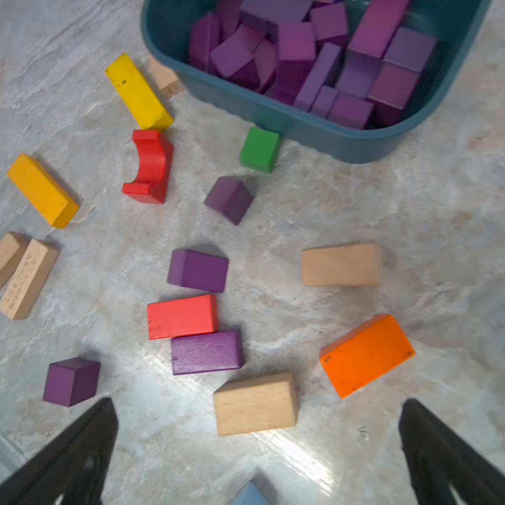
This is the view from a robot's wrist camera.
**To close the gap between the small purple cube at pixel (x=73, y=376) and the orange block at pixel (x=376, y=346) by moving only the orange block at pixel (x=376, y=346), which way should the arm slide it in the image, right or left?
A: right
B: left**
B

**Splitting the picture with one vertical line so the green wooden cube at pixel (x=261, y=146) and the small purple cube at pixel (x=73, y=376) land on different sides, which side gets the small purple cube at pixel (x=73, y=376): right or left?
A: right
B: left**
B

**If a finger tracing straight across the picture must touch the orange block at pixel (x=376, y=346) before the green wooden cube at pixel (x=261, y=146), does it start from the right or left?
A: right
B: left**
A

